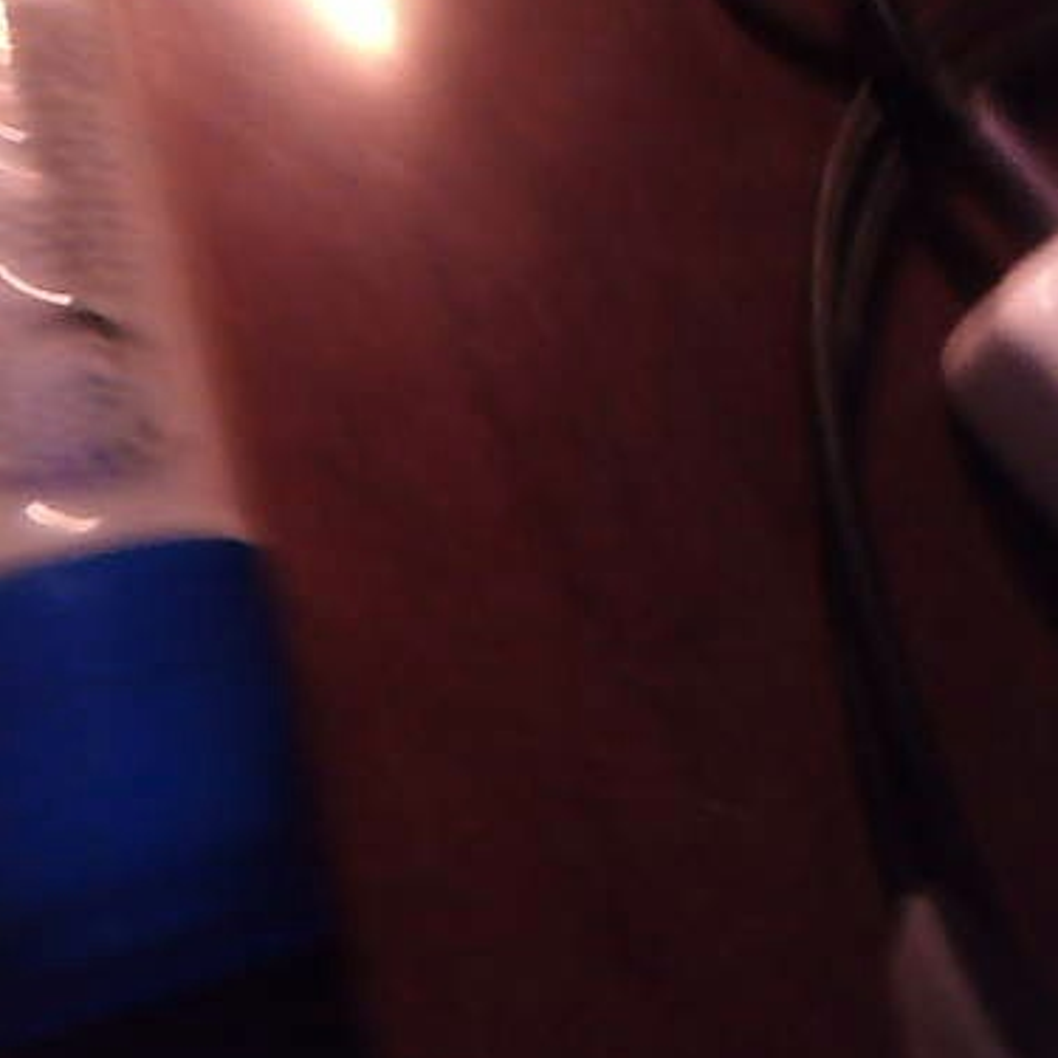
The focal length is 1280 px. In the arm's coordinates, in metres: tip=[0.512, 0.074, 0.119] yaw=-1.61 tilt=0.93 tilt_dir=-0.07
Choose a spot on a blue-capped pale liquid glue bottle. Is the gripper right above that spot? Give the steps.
Blue-capped pale liquid glue bottle: pixel (18, 588)
Going straight down, the gripper lands at: (416, 916)
Gap right in the image ≈ -0.038 m
Gap up in the image ≈ 0.028 m
Image right, in the arm's axes = (cos(yaw), sin(yaw)) = (cos(-1.61), sin(-1.61)) = (-0.039, -0.999)
Image up, in the arm's axes = (-sin(yaw), cos(yaw)) = (0.999, -0.039)
Move = gap right × image right + gap up × image up = -0.038 × (-0.039, -0.999) + 0.028 × (0.999, -0.039) = (0.029, 0.037) m
Target = tip + move = (0.512, 0.074) + (0.029, 0.037) = (0.541, 0.111) m
Distance to move = √(0.029² + 0.037²) = 0.047 m
Lined up (within 0.02 m)? 0.047 ≥ 0.02, so no
